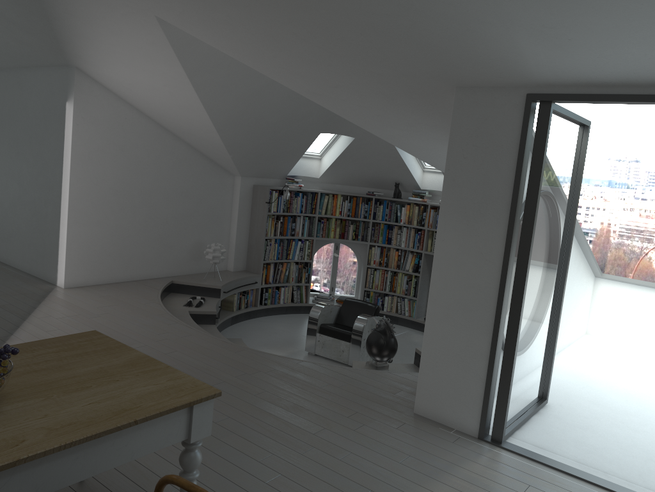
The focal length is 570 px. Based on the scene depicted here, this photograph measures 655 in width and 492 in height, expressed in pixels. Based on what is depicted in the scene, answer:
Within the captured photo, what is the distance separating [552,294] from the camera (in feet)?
42.0

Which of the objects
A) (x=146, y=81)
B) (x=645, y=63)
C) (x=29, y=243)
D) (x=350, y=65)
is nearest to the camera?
(x=645, y=63)

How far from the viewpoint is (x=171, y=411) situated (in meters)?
2.24

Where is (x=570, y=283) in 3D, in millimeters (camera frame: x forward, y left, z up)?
(6232, -2668, -598)

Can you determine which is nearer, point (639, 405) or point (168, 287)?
point (639, 405)

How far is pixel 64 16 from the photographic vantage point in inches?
209

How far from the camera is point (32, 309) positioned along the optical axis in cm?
589

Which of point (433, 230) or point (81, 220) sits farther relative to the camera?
point (433, 230)

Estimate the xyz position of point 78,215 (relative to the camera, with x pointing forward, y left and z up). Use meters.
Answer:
(6.82, 2.99, 0.16)

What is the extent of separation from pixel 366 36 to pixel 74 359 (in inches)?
106

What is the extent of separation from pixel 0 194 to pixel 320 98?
208 inches

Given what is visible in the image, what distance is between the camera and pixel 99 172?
22.8 feet

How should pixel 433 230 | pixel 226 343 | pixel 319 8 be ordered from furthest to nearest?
pixel 433 230 → pixel 226 343 → pixel 319 8

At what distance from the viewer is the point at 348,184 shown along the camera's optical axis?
378 inches

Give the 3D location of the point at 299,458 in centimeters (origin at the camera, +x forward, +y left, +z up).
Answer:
(350, 18, -141)

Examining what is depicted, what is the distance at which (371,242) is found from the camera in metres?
9.45

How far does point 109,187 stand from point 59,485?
5.62 metres

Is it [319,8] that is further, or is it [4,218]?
[4,218]

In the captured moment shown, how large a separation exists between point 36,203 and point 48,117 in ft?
3.61

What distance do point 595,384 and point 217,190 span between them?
559 cm

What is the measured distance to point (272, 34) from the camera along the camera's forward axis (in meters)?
4.27

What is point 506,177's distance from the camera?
12.6 ft

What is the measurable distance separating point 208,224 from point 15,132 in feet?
9.23
